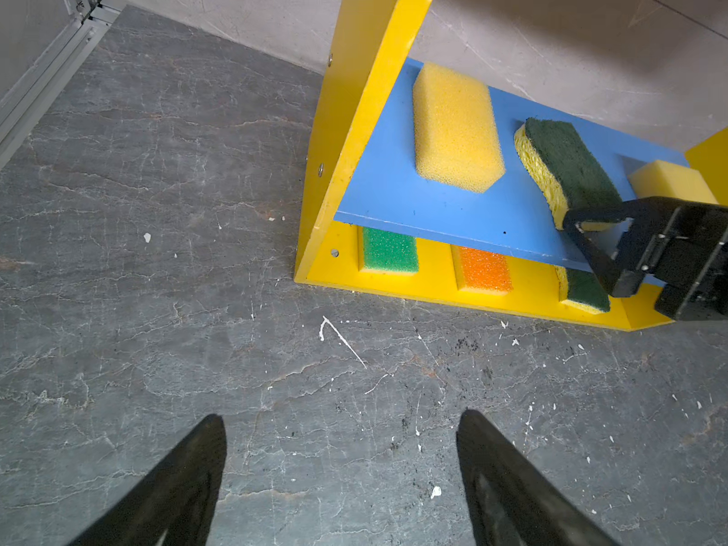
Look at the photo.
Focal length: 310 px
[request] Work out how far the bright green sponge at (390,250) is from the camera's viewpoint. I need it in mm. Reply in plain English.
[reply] That's 361mm.
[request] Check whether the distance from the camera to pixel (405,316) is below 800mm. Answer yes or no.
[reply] yes
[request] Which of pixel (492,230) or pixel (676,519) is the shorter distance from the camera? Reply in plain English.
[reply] That would be pixel (492,230).
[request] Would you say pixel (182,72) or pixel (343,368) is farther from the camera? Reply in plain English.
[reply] Pixel (182,72), it's more distant.
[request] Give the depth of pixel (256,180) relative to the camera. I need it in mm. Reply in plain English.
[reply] Its depth is about 371mm.
